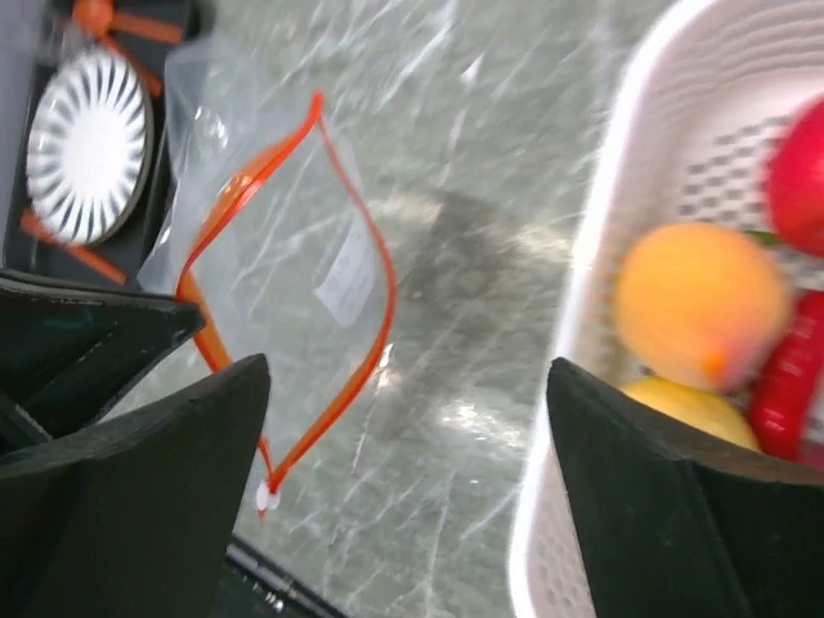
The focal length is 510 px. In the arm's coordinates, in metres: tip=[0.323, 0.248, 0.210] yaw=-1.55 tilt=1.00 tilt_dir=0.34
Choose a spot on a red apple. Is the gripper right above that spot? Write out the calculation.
Red apple: pixel (793, 186)
Going straight down, the gripper lands at: (557, 349)
Gap right in the image ≈ 0.119 m
Gap up in the image ≈ 0.075 m
Image right, in the arm's axes = (cos(yaw), sin(yaw)) = (cos(-1.55), sin(-1.55)) = (0.021, -1.000)
Image up, in the arm's axes = (-sin(yaw), cos(yaw)) = (1.000, 0.021)
Move = gap right × image right + gap up × image up = 0.119 × (0.021, -1.000) + 0.075 × (1.000, 0.021) = (0.077, -0.117) m
New position = tip + move = (0.323, 0.248) + (0.077, -0.117) = (0.400, 0.131) m
Length of the move = √(0.077² + (-0.117)²) = 0.140 m
Lined up (within 0.02 m)? 0.140 ≥ 0.02, so no
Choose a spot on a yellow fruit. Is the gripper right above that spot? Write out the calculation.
Yellow fruit: pixel (702, 308)
Going straight down, the gripper lands at: (557, 349)
Gap right in the image ≈ 0.081 m
Gap up in the image ≈ 0.021 m
Image right, in the arm's axes = (cos(yaw), sin(yaw)) = (cos(-1.55), sin(-1.55)) = (0.021, -1.000)
Image up, in the arm's axes = (-sin(yaw), cos(yaw)) = (1.000, 0.021)
Move = gap right × image right + gap up × image up = 0.081 × (0.021, -1.000) + 0.021 × (1.000, 0.021) = (0.023, -0.081) m
New position = tip + move = (0.323, 0.248) + (0.023, -0.081) = (0.346, 0.167) m
Length of the move = √(0.023² + (-0.081)²) = 0.084 m
Lined up (within 0.02 m)? 0.084 ≥ 0.02, so no
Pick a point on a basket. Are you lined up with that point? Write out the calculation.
Basket: pixel (722, 74)
Going straight down, the gripper lands at: (557, 349)
Gap right in the image ≈ 0.097 m
Gap up in the image ≈ 0.148 m
Image right, in the arm's axes = (cos(yaw), sin(yaw)) = (cos(-1.55), sin(-1.55)) = (0.021, -1.000)
Image up, in the arm's axes = (-sin(yaw), cos(yaw)) = (1.000, 0.021)
Move = gap right × image right + gap up × image up = 0.097 × (0.021, -1.000) + 0.148 × (1.000, 0.021) = (0.150, -0.094) m
New position = tip + move = (0.323, 0.248) + (0.150, -0.094) = (0.473, 0.154) m
Length of the move = √(0.150² + (-0.094)²) = 0.177 m
Lined up (within 0.02 m)? 0.177 ≥ 0.02, so no
